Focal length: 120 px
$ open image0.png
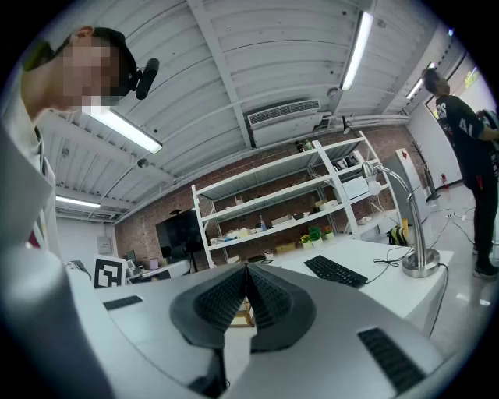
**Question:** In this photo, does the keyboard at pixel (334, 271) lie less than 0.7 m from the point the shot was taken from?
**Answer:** yes

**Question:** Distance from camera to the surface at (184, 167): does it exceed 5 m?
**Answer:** no

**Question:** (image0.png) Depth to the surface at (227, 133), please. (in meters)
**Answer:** around 2.1 m

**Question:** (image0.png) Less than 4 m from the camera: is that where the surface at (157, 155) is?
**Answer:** yes

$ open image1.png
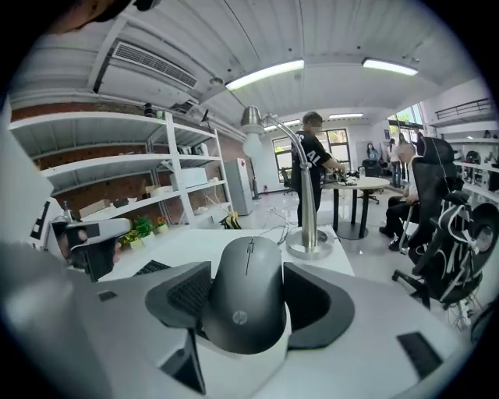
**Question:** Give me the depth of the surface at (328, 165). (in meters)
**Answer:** around 1.1 m

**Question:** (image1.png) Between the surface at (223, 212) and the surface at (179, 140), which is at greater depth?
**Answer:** the surface at (223, 212)

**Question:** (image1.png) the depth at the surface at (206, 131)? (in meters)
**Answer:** around 2.7 m

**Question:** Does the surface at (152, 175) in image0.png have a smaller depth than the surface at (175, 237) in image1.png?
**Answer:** no

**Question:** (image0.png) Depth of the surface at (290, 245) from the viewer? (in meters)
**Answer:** around 1.7 m

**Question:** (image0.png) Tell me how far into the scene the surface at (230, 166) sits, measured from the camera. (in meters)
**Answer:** around 2.5 m

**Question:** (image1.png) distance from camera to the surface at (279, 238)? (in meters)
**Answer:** around 0.4 m

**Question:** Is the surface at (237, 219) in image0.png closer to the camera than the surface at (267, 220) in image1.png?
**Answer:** yes

